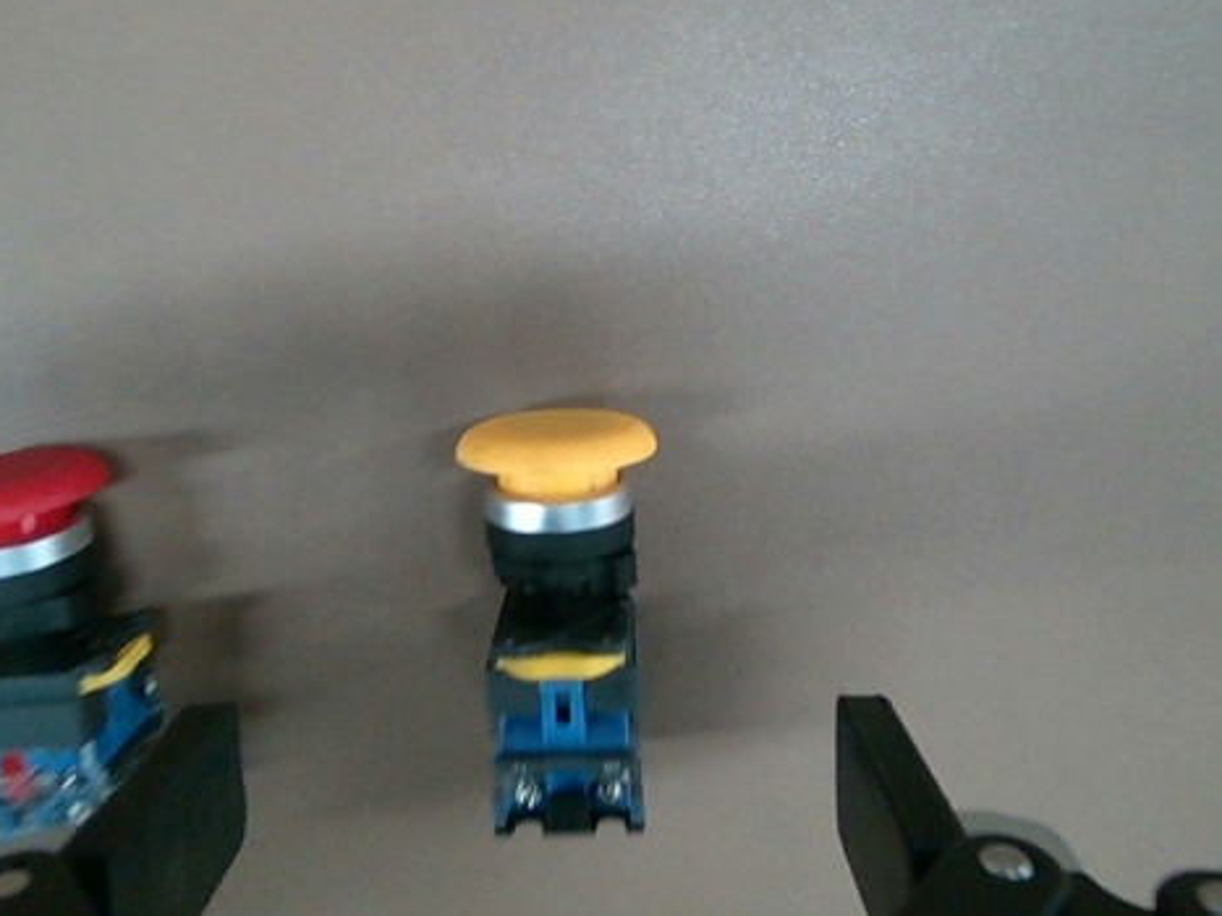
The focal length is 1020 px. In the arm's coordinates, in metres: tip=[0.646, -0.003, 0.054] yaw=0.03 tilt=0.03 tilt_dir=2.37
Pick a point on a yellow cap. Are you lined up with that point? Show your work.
Yellow cap: at (542, 456)
Spot straight below the gripper: (549, 652)
Offset right in the picture ≈ -0.001 m
Offset up in the picture ≈ 0.036 m
Picture right, in the arm's axes = (cos(yaw), sin(yaw)) = (cos(0.03), sin(0.03)) = (1.000, 0.030)
Picture up, in the arm's axes = (-sin(yaw), cos(yaw)) = (-0.030, 1.000)
Move = offset right × picture right + offset up × picture up = -0.001 × (1.000, 0.030) + 0.036 × (-0.030, 1.000) = (-0.002, 0.036) m
New position = tip + move = (0.646, -0.003) + (-0.002, 0.036) = (0.644, 0.033) m
Distance to move = √((-0.002)² + 0.036²) = 0.036 m
Lined up (within 0.02 m)? 0.036 ≥ 0.02, so no
